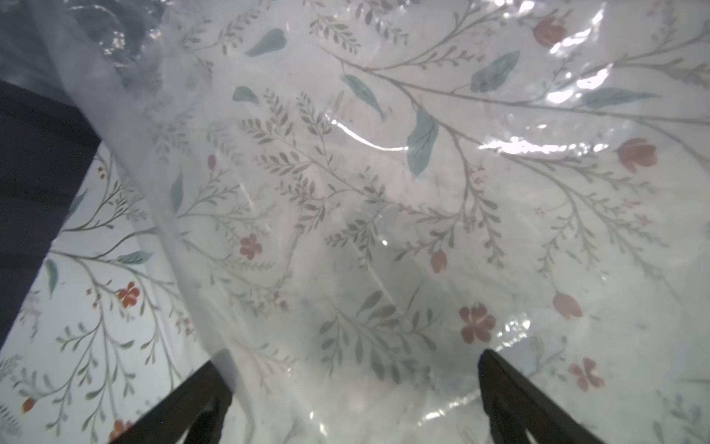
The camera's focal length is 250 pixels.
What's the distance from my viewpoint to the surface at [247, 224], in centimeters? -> 15.1
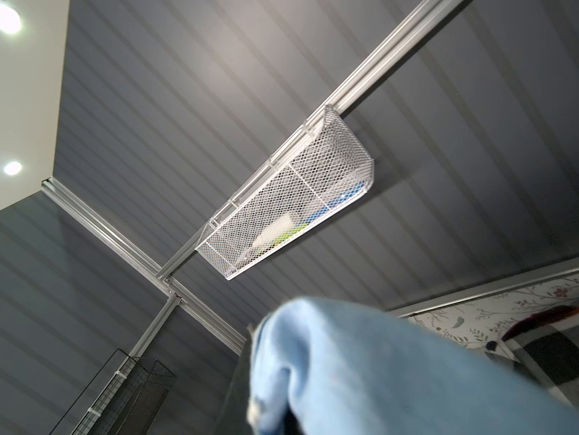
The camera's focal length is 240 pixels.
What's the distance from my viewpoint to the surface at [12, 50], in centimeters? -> 41.6
